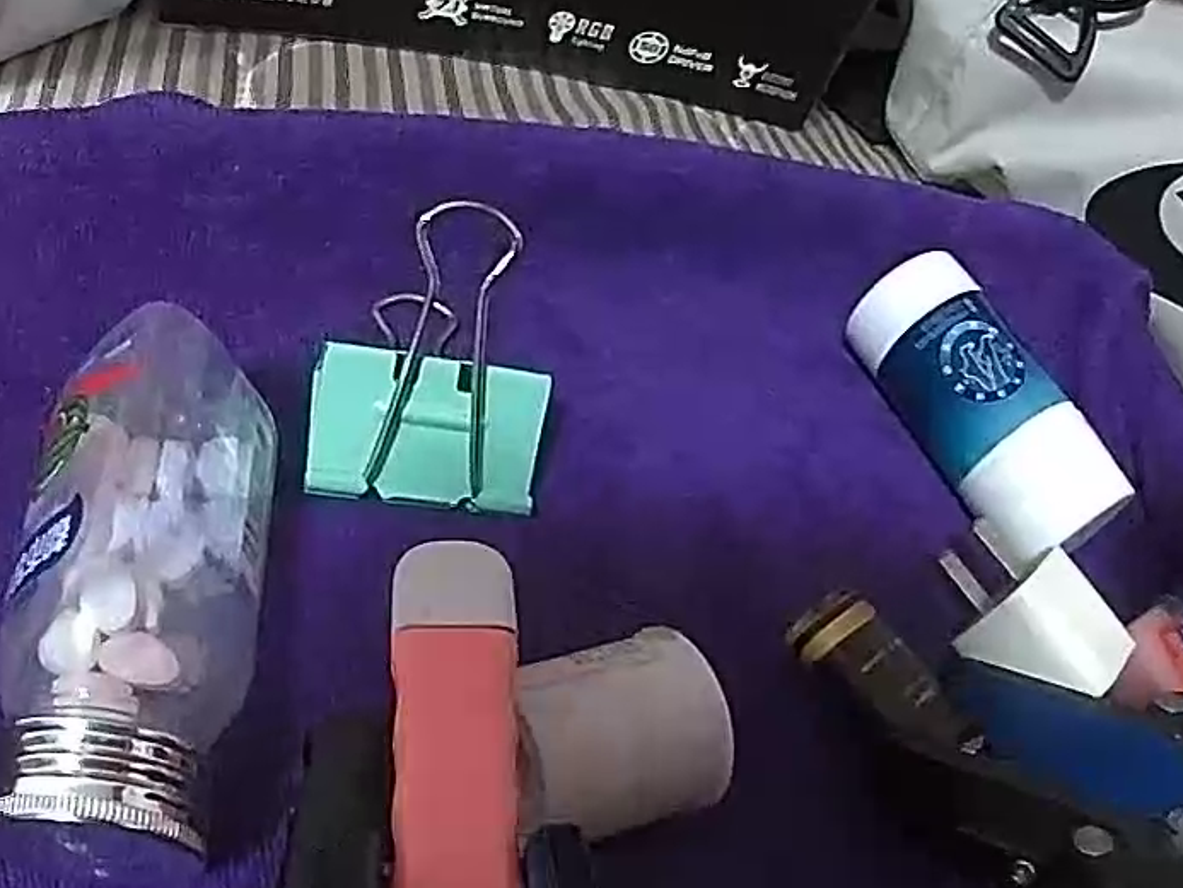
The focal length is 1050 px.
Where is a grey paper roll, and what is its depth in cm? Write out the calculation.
Position in the image: (627, 728)
Edge pixels: (593, 647), (644, 826)
Apparent size = sqrt((644 - 593)^2 + (826 - 647)^2) = 186 px
True size ≈ 2.7 cm
Depth = focal length * true size / apparent size = 1050 * 2.7 / 186 = 15.2 cm
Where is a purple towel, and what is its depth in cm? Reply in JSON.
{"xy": [721, 258], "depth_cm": 23.1}
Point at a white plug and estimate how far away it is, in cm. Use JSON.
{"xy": [1045, 625], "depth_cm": 18.1}
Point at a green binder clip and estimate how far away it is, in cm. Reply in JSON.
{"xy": [431, 429], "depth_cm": 18.3}
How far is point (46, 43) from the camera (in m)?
0.244
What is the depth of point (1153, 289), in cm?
26.9
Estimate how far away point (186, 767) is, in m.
0.131
